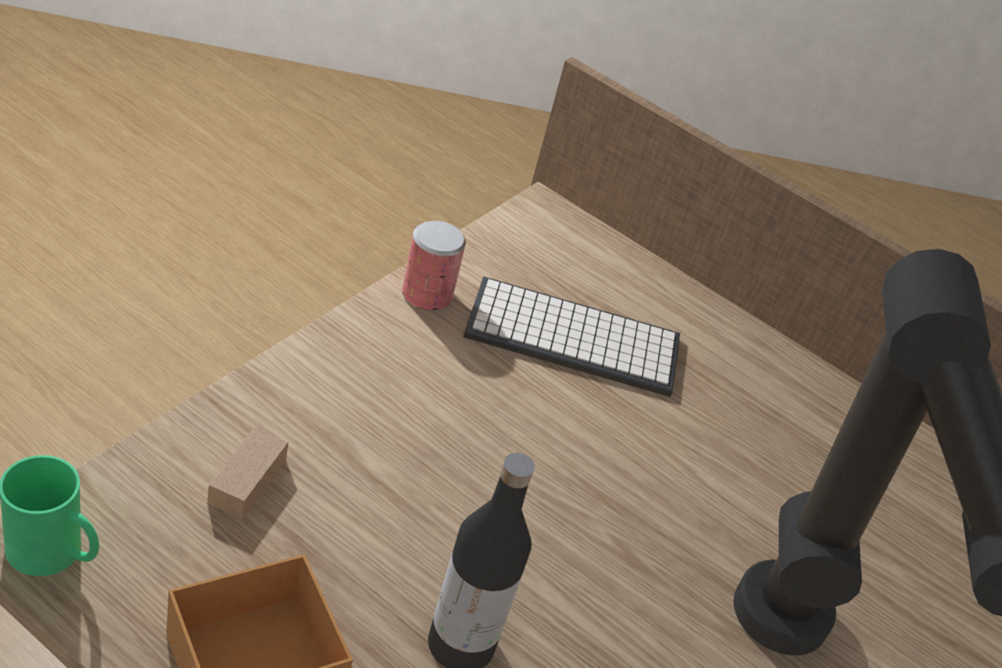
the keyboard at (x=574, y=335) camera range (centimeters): 181
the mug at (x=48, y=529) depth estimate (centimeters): 132
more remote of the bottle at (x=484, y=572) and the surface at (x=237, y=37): surface at (x=237, y=37)
